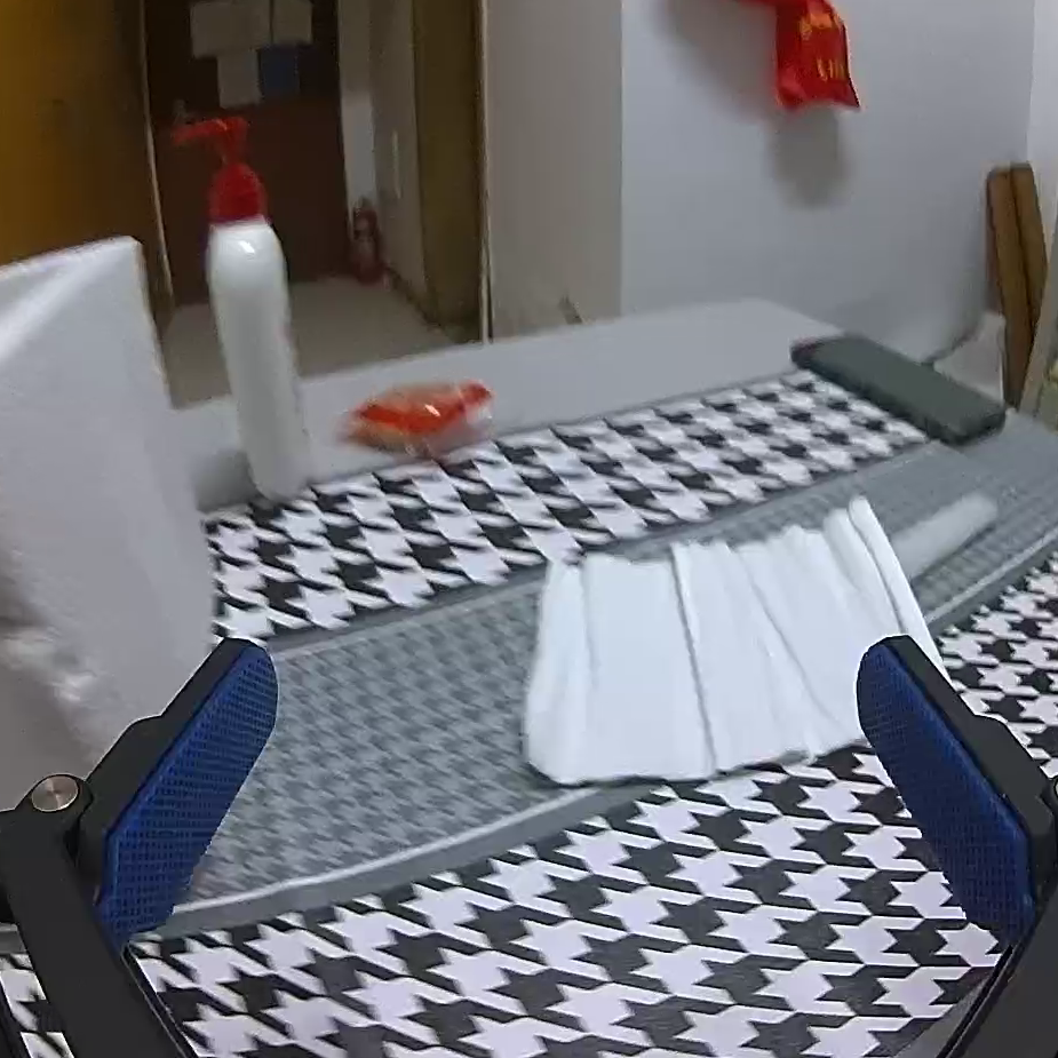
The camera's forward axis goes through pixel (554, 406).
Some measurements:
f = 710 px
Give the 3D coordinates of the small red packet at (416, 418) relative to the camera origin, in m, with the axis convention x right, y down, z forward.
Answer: (-0.085, -0.011, 0.402)
